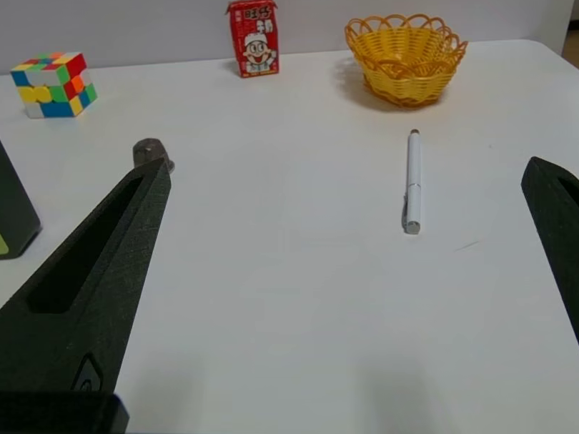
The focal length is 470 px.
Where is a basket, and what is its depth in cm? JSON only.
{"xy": [407, 48], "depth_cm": 55.5}
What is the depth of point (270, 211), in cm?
33.9
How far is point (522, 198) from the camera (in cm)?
32.8
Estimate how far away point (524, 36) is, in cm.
62.3
